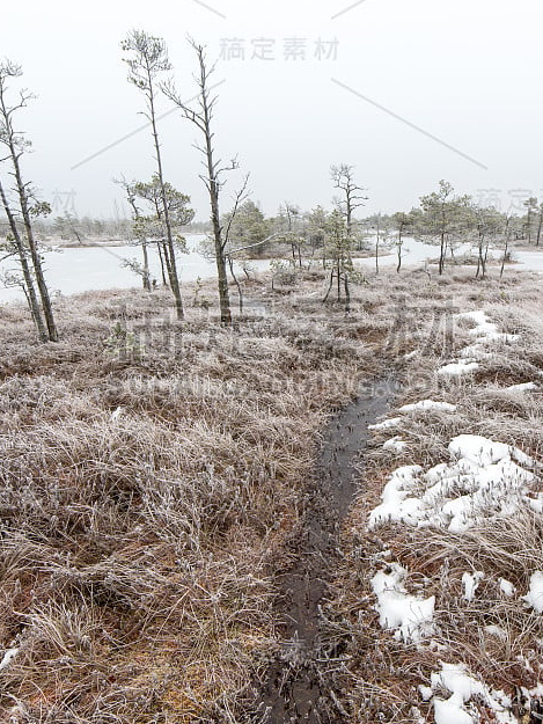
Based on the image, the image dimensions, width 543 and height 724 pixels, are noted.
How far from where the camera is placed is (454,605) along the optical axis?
9.99ft

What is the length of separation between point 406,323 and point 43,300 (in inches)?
469

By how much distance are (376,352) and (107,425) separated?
823 centimetres

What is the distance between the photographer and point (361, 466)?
564 centimetres

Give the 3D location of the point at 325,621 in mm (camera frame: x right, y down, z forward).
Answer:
(490, 2277, 3304)

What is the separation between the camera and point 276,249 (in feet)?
154

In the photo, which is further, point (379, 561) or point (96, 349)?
point (96, 349)

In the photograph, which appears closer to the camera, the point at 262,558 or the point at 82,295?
the point at 262,558

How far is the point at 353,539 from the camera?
13.9ft

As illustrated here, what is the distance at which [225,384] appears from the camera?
25.3ft

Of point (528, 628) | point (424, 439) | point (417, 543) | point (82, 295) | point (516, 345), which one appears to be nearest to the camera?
point (528, 628)

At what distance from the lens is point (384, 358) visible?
10.6 m

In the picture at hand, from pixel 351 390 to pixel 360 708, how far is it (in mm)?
6045

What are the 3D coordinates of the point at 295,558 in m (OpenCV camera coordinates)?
(0.28, 2.18, 4.15)

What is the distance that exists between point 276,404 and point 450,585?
4308mm

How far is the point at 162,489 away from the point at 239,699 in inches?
84.5

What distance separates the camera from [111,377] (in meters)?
7.84

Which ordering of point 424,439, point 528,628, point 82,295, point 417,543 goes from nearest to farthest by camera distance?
point 528,628 < point 417,543 < point 424,439 < point 82,295

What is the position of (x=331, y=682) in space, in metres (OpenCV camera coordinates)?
(0.48, 2.49, 2.94)

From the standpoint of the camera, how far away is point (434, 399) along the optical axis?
23.5ft

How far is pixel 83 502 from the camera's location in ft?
13.7

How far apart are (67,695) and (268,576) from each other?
1818 millimetres

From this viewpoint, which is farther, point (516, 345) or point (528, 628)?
point (516, 345)
